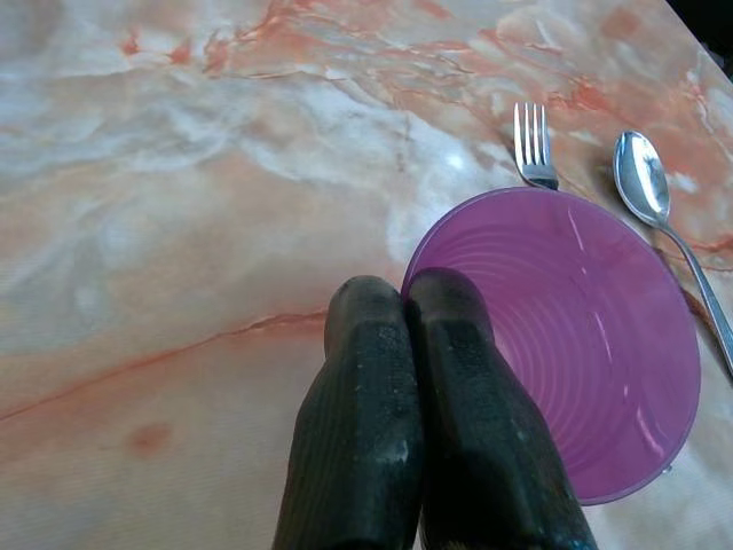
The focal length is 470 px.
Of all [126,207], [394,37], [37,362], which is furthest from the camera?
[394,37]

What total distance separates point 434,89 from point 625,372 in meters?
0.201

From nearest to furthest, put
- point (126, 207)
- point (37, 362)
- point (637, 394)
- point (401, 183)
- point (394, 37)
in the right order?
point (637, 394) → point (37, 362) → point (126, 207) → point (401, 183) → point (394, 37)

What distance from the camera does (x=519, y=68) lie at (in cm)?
30.4

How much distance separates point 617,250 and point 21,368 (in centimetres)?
18.3

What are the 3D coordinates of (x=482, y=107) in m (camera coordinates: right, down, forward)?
(0.068, -0.101, 0.273)

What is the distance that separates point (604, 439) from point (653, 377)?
0.066ft

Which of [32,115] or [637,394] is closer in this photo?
[637,394]

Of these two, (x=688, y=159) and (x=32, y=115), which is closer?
(x=32, y=115)

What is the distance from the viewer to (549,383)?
0.143m

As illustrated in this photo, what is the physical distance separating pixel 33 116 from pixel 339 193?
5.27 inches

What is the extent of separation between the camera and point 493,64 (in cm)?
29.8

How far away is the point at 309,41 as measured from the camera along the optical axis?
0.863 feet

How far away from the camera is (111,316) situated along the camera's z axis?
0.539 feet

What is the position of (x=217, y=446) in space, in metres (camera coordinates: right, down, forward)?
(-0.050, 0.055, 0.153)

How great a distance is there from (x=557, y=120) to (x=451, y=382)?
0.890 feet

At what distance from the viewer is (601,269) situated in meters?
0.126

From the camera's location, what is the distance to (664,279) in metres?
0.115

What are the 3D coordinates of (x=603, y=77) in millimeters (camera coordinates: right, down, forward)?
(167, -142, 325)

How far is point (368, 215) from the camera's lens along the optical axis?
0.697ft

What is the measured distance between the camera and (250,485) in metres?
0.150

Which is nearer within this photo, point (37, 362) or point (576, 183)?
point (37, 362)

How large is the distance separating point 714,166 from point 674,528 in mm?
240
